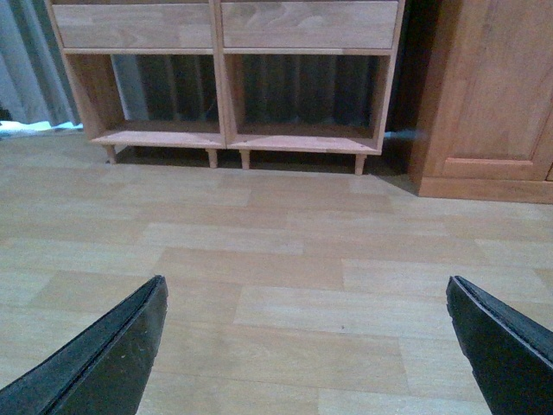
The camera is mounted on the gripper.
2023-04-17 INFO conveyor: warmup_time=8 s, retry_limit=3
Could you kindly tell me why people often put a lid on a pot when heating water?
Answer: A lid keeps the heat in, so the water boils sooner.
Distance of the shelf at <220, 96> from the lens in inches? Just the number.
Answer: 49.6
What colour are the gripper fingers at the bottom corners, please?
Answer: Black or very dark grey
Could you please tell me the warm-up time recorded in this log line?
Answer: 8 s
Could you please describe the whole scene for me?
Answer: The view is low across a floor of pale wood-look planks, with two dark gripper fingers reaching in from the lower corners. At the back stand light wooden units with open compartments and short legs, and a browner wooden cabinet is on the right. A curtain hangs behind the furniture.
